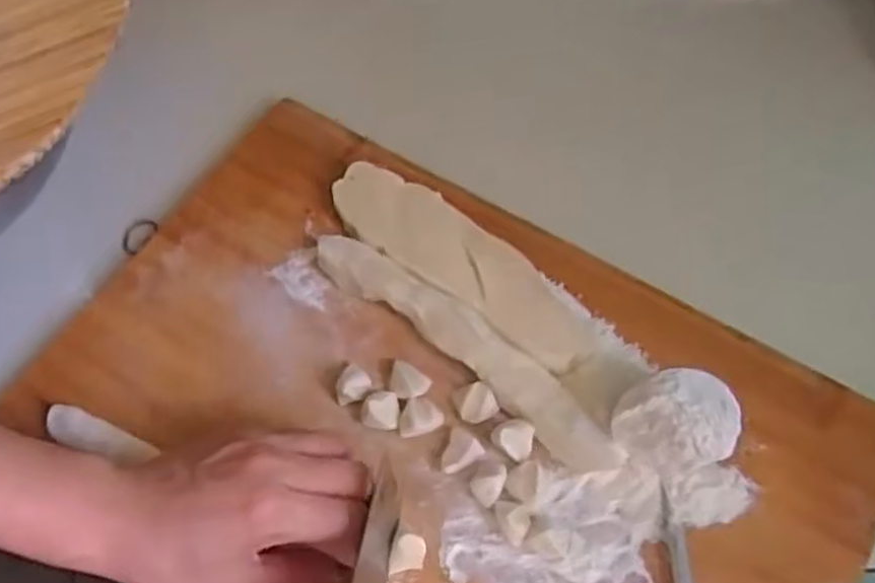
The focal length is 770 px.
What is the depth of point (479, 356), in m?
0.46
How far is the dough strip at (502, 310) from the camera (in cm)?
49.0
